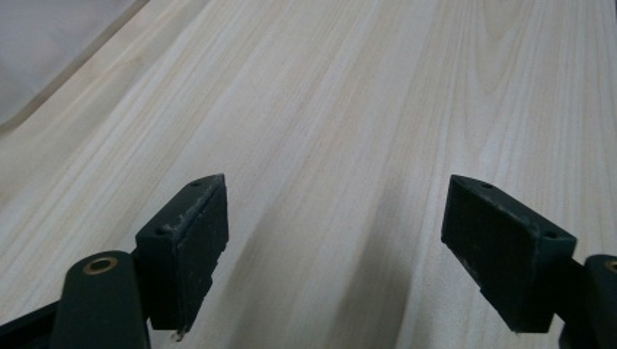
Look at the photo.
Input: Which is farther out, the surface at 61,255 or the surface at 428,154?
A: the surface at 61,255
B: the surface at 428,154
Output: B
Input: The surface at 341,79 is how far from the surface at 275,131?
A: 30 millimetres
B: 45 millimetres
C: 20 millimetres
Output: B
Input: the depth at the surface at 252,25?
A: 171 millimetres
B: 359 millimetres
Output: A
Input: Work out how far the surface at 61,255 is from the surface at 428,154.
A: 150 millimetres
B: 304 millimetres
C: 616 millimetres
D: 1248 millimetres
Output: A
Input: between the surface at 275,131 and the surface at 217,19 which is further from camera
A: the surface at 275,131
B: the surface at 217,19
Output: B
